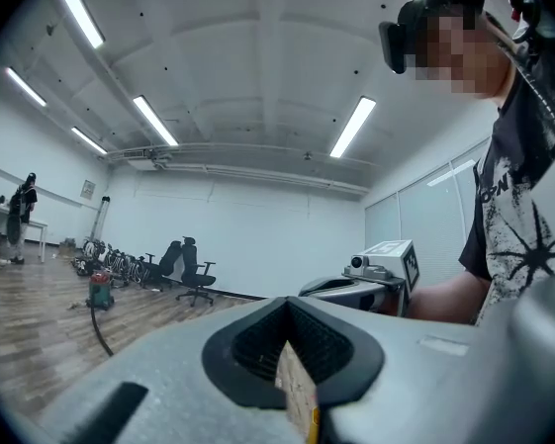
> I'd like to know the distance between the surface at <229, 253> and the surface at <270, 155>.
2.55 m
> Is the surface at <229, 253> less than 2 m from the camera?
no
> Need depth of the surface at <289, 181> from the camera.
3.26 m
> Tell me how far into the scene the surface at <179, 275> sits, measured from the camera.
3.11 m
> Estimate the camera's range to the surface at <270, 155>.
3.56 m
